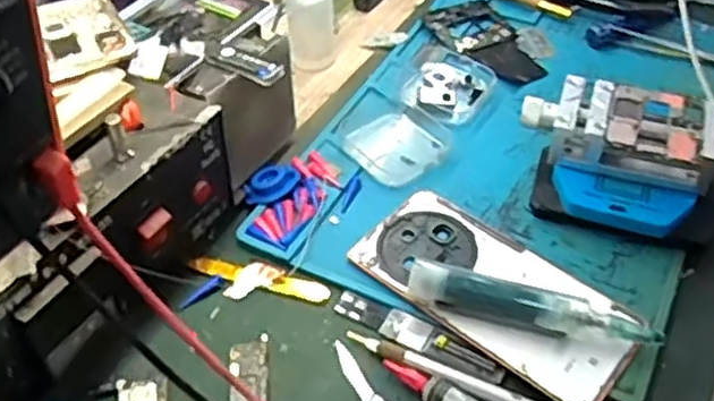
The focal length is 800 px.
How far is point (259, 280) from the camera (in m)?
0.463
